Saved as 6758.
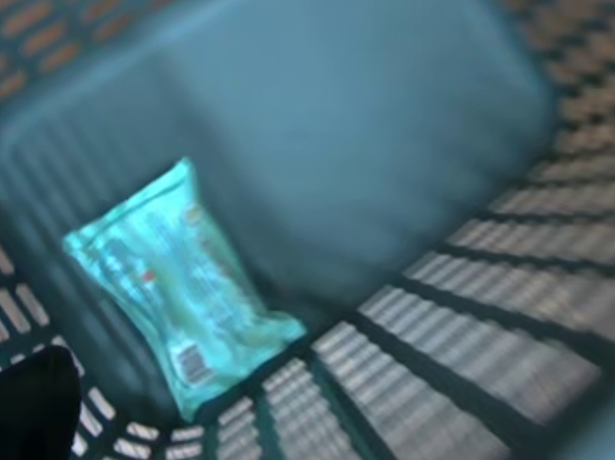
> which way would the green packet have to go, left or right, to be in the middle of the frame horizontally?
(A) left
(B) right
B
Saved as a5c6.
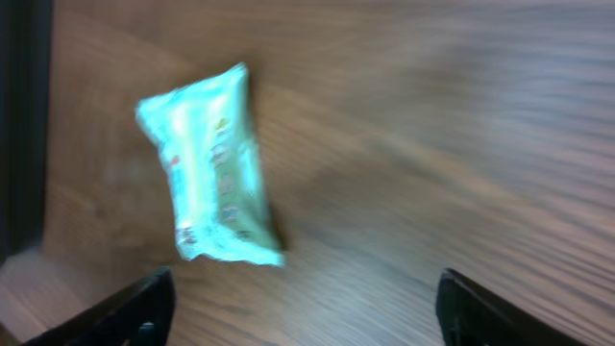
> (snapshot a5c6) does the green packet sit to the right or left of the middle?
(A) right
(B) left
B
